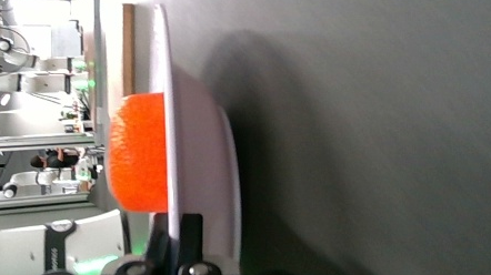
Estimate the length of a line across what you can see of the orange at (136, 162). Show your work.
Physical span ≈ 5.8 cm
Edges: (135, 95), (138, 211)
Span in pixels = √((138 − 135)² + (211 − 95)²) = 116 px
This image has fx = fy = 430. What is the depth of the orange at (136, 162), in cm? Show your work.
Distance from the camera = focal length × physical span ÷ span in pixels = 430 × 5.8 ÷ 116 = 21.5 cm
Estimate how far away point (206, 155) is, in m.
0.18
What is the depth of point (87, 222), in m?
0.82
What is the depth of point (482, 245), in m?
0.10
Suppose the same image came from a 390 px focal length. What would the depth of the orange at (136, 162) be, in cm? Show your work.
Distance from the camera = focal length × physical span ÷ span in pixels = 390 × 5.8 ÷ 116 = 19.5 cm
